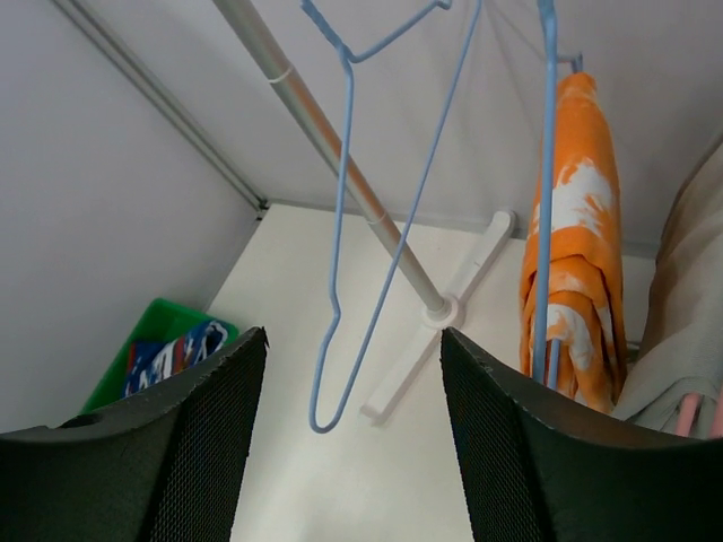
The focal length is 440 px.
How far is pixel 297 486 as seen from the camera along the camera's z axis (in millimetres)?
606

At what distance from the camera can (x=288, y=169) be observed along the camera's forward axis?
2.716ft

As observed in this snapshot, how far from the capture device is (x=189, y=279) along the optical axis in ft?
2.97

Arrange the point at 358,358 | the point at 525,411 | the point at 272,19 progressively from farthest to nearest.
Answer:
the point at 358,358 > the point at 272,19 > the point at 525,411

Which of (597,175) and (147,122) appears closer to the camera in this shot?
(597,175)

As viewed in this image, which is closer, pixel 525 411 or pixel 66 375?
pixel 525 411

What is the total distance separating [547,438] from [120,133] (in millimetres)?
844

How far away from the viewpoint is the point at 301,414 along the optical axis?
661 mm

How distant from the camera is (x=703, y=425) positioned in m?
0.19

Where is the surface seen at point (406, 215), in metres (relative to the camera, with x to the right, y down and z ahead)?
(0.079, -0.106, 0.787)

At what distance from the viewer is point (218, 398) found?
0.331 ft

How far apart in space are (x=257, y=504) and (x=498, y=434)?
24.58 inches

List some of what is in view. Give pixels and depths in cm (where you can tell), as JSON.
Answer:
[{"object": "orange trousers", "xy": [571, 250], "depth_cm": 24.2}, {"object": "empty blue hanger", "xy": [337, 251]}]

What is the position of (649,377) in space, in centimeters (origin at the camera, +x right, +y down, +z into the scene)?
(13.1, 4.7, 19.9)

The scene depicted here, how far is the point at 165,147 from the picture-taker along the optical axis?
808 mm

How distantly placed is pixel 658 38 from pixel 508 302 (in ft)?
1.13

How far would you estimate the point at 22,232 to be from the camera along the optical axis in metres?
0.66

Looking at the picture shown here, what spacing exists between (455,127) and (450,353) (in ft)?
1.57
